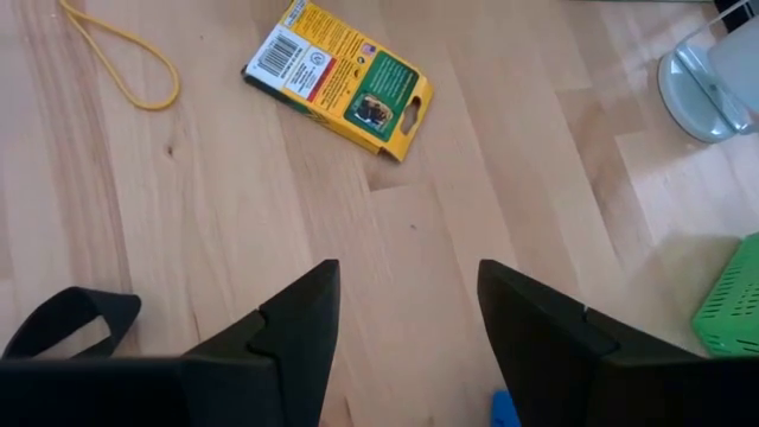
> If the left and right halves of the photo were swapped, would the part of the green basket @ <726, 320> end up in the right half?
no
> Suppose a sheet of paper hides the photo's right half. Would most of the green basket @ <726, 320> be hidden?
yes
